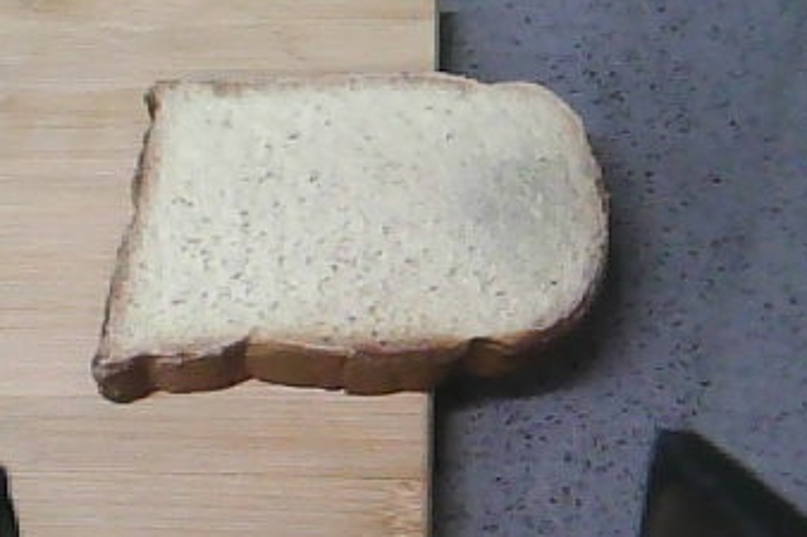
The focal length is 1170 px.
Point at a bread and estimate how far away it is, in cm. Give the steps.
Position in the image: (349, 232)
Edges: (126, 240), (606, 227)
Span in the image = √((606 − 126)² + (240 − 227)²) = 480 px
Physical span ≈ 13.4 cm
Distance from the camera = focal length × physical span ÷ span in the image = 1170 × 13.4 ÷ 480 = 32.7 cm
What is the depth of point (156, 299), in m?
0.321
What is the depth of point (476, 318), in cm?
30.7
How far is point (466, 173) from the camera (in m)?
0.340
